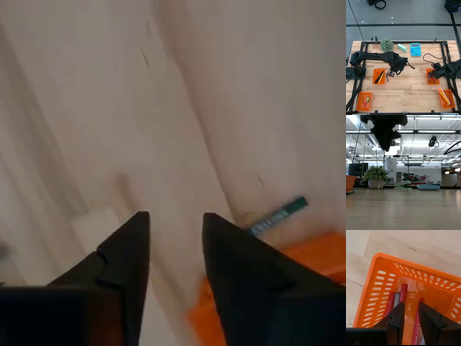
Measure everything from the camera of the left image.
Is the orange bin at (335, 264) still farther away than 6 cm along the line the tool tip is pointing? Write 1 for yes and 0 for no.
1

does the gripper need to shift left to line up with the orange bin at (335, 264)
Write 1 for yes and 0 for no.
0

